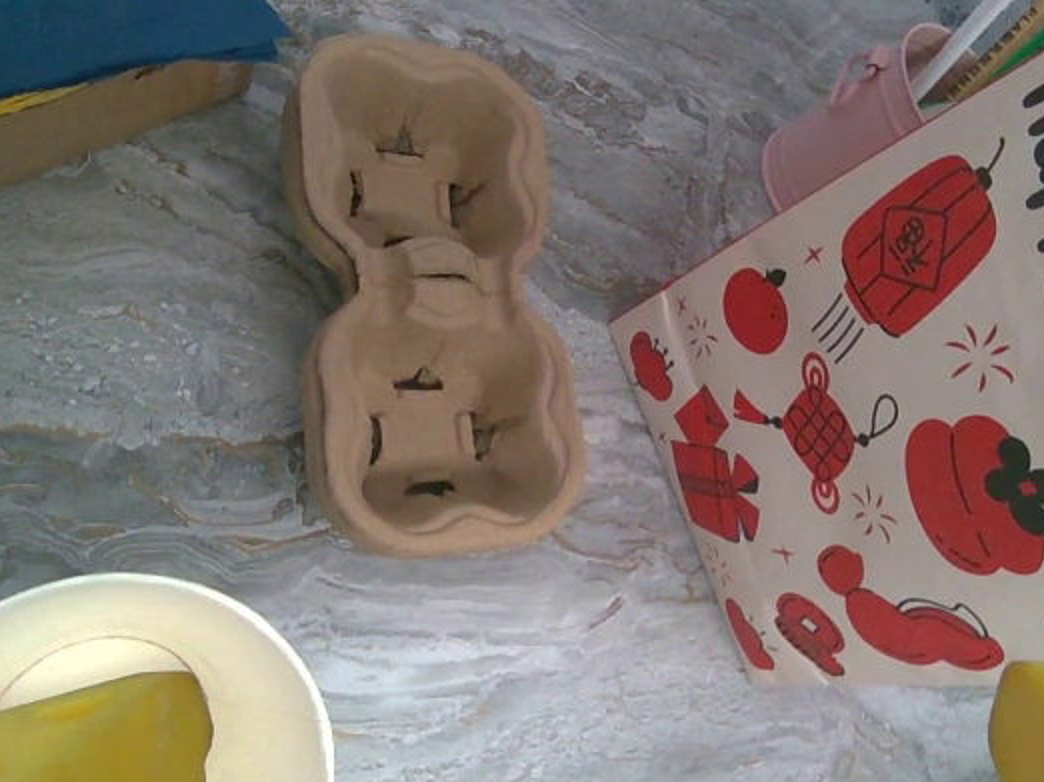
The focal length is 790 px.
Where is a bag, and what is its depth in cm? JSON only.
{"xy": [927, 397], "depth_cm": 25.3}
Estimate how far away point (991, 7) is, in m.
0.447
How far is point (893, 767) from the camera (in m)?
0.457
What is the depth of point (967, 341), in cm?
23.6
